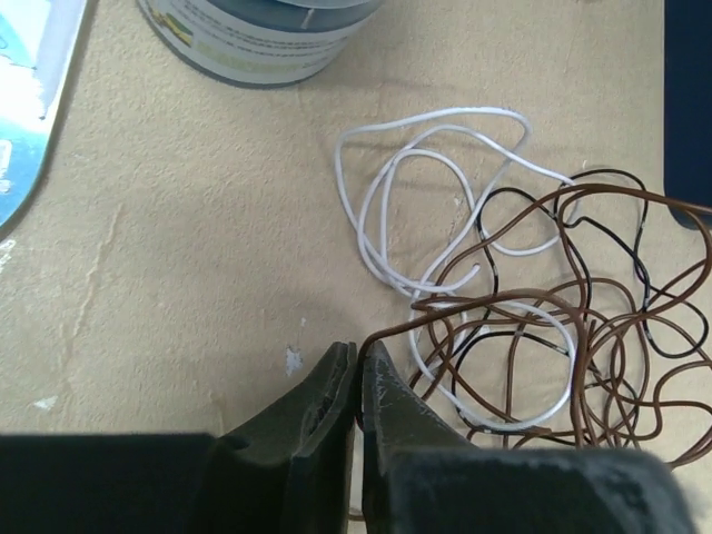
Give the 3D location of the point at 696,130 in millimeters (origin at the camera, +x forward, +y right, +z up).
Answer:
(193, 145, 58)

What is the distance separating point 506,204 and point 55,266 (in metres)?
0.14

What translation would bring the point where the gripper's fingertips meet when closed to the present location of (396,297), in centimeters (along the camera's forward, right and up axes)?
(1.3, 1.2, 1.6)

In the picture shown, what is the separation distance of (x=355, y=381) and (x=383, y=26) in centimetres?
11.6

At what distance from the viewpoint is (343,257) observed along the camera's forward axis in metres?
0.15

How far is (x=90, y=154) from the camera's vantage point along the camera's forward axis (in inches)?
5.05

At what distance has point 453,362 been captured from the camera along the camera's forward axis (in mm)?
169

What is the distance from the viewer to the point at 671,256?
211 mm

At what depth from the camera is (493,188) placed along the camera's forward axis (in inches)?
6.85

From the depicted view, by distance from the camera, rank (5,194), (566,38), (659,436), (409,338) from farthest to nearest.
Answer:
(659,436), (566,38), (409,338), (5,194)

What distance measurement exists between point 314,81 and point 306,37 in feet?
0.13

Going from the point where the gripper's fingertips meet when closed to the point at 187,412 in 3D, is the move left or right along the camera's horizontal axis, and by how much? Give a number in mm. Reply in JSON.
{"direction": "left", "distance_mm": 49}

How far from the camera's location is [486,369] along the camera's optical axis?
0.572ft

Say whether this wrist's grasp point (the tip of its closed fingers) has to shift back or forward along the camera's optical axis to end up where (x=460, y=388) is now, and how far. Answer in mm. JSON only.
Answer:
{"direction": "forward", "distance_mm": 23}

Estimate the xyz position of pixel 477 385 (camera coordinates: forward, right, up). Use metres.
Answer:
(0.173, 0.045, -0.044)

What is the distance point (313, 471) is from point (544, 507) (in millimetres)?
29

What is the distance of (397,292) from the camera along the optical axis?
16.1 cm

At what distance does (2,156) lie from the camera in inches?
4.71

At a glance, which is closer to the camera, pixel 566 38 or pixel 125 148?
pixel 125 148

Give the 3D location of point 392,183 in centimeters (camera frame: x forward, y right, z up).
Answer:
(15.9, 1.2, 2.8)

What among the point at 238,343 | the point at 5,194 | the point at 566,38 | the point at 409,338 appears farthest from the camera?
the point at 566,38

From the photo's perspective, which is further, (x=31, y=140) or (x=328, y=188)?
(x=328, y=188)

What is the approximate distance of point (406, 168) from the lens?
6.35 inches

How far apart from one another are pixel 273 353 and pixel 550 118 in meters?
0.14

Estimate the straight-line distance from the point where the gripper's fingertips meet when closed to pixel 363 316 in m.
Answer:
0.01

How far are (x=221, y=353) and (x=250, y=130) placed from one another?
66 mm

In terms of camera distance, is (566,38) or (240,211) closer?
(240,211)
